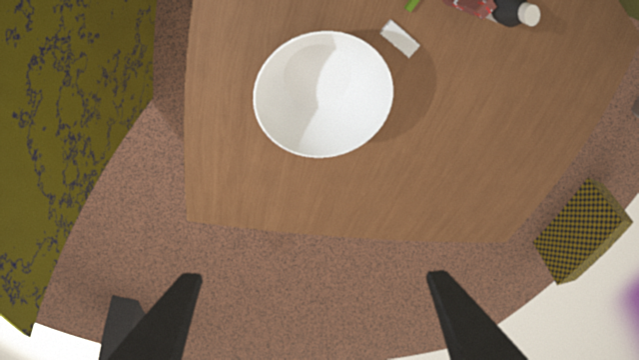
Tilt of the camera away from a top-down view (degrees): 42
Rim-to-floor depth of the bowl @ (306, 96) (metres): 0.090
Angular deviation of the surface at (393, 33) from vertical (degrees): 90
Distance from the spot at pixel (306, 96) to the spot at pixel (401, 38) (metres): 0.186
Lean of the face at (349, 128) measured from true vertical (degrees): 23
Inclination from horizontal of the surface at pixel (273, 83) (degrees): 61
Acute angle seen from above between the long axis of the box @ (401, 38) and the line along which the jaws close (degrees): 36
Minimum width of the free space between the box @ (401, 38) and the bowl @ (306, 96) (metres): 0.053
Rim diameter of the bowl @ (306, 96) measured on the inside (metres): 0.190
